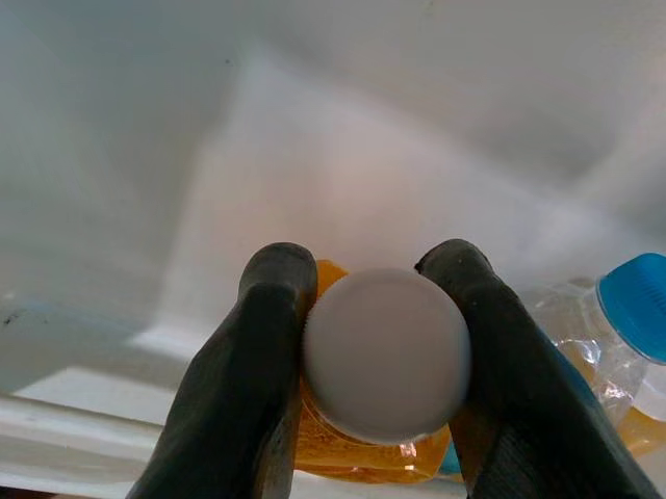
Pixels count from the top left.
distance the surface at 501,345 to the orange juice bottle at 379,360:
0.8 inches.
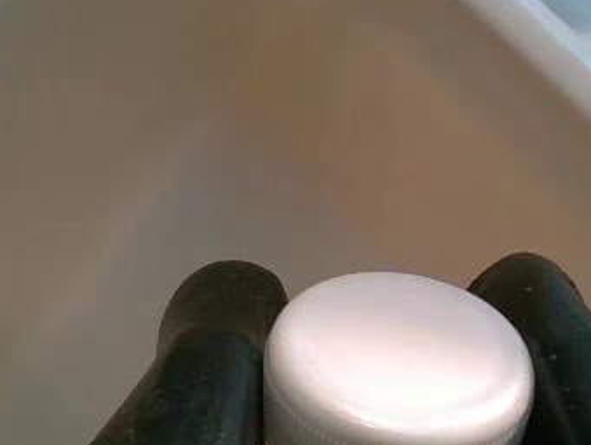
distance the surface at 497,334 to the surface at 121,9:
4.8 inches.
